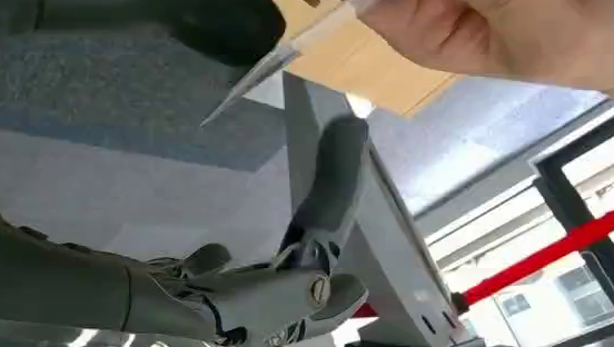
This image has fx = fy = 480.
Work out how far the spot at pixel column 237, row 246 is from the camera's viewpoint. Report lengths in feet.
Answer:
roughly 9.9 feet
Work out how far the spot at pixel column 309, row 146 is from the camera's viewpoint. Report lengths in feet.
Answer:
roughly 4.8 feet
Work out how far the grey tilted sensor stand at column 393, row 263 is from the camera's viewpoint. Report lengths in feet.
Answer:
roughly 4.3 feet
